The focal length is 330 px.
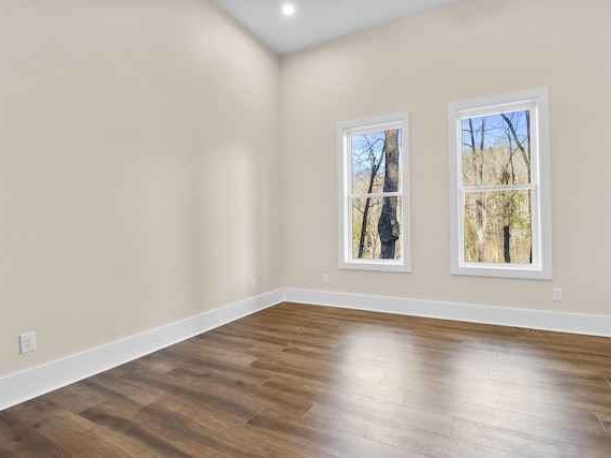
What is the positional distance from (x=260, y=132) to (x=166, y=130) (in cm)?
143

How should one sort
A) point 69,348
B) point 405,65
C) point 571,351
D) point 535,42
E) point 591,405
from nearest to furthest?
point 591,405, point 69,348, point 571,351, point 535,42, point 405,65

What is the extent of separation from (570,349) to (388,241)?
189 centimetres

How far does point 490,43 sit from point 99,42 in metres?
3.49

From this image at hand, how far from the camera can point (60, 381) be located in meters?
2.07

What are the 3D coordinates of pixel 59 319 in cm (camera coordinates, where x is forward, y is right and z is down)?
(209, -158, 58)

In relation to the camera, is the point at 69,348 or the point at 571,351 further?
the point at 571,351

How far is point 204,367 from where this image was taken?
233 cm

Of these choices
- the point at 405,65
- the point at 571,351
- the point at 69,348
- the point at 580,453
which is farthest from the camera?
the point at 405,65

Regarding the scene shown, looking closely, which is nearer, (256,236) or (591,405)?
(591,405)

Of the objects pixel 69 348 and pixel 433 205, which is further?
pixel 433 205

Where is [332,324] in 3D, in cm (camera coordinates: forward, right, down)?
(330, 27, 96)

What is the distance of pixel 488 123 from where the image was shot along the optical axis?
11.2 feet

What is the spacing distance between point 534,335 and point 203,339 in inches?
116

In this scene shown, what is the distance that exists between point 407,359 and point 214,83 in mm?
3138

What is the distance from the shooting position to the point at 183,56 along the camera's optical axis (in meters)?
2.99

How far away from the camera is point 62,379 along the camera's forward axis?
6.83 feet

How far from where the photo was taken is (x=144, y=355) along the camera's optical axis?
2.57 meters

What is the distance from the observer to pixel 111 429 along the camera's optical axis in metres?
1.61

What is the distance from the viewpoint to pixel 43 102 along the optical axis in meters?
2.00

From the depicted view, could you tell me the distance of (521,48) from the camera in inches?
124

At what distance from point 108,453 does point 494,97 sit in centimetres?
400

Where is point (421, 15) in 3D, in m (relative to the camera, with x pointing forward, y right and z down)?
(3.58, 1.27, -2.34)
